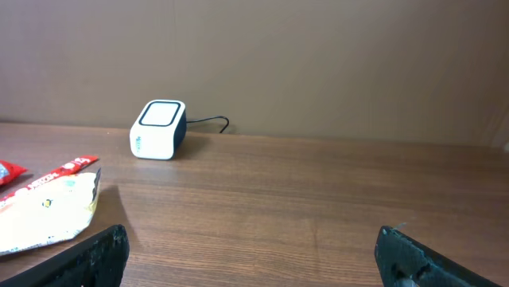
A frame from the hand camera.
(1) whats the distance to the snack bag seen at (x=43, y=219) from the gripper fingers
A rough figure will do.
Solution: 33 cm
